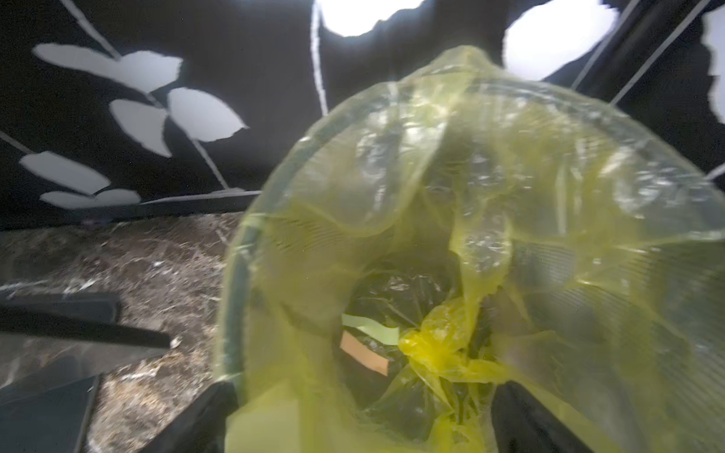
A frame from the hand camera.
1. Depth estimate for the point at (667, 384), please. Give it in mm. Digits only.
156
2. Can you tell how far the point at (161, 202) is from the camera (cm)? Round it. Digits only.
47
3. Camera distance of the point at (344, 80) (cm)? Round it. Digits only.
31
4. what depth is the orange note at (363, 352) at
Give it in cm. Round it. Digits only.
35
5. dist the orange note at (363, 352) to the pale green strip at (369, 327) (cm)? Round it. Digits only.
3
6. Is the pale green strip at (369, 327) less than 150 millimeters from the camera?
no
